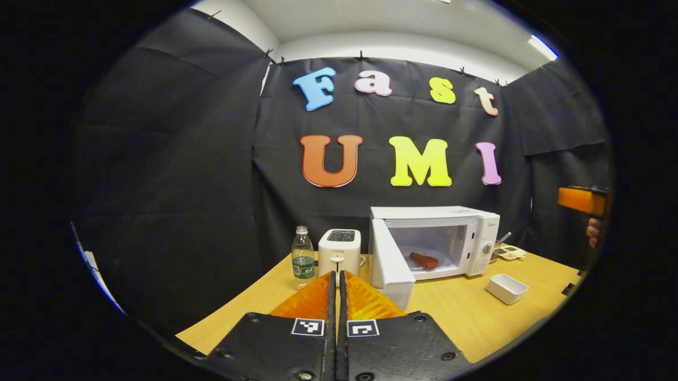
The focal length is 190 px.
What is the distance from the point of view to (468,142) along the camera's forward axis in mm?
798

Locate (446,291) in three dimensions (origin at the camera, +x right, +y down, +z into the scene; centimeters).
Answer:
(29.4, 31.8, 36.5)

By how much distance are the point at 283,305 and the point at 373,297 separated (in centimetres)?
5.2

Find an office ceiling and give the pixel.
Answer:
(382, 23)

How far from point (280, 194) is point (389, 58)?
1169 mm

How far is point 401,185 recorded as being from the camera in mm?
851

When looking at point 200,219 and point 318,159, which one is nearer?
point 200,219

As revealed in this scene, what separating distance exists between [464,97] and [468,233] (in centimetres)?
100.0

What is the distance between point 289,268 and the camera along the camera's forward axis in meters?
0.578

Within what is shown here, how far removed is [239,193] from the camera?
80.1 centimetres

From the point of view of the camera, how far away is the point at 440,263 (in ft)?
1.552

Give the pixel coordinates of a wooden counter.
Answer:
[467,315]

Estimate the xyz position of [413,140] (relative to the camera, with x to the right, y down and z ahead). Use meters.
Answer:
(0.378, -0.290, 0.849)

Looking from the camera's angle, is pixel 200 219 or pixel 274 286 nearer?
pixel 274 286

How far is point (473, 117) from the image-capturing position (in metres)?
0.779

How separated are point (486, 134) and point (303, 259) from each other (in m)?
1.184

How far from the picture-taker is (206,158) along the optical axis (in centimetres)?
63.4

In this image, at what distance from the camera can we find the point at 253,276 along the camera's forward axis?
83.3 cm

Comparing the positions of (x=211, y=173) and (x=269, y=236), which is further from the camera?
(x=269, y=236)
